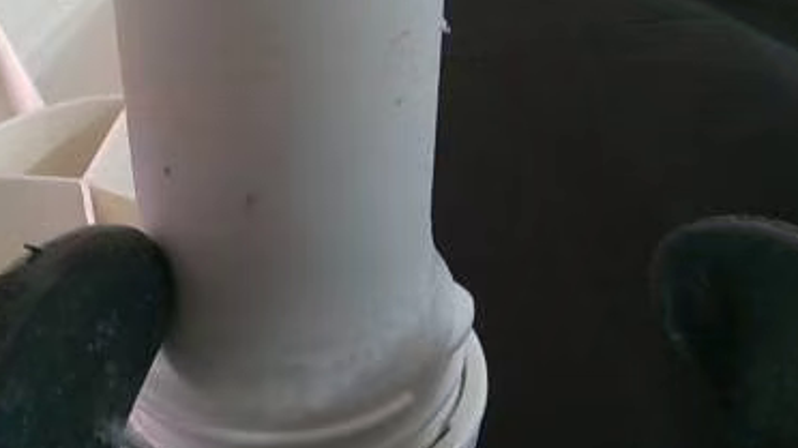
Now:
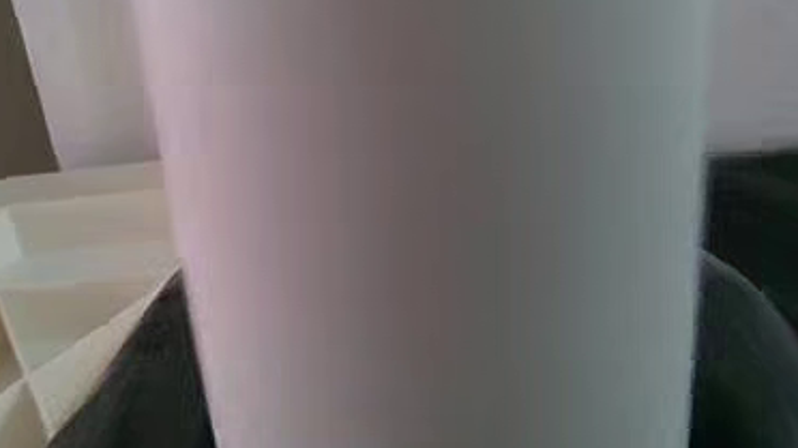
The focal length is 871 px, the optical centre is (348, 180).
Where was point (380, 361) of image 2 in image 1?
out of view
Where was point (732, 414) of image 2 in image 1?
on the gripper
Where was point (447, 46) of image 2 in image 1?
out of view
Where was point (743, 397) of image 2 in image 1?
on the gripper
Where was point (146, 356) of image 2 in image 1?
on the gripper
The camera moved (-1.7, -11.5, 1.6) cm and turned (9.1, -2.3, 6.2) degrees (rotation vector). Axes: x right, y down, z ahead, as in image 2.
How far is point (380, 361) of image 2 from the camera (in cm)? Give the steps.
Match in image 1: out of view, so can't triangulate
Depth ≈ 5.4 cm
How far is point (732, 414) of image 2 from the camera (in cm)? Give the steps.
Match in image 1: it moves with the camera, so can't triangulate
Depth ≈ 5.8 cm
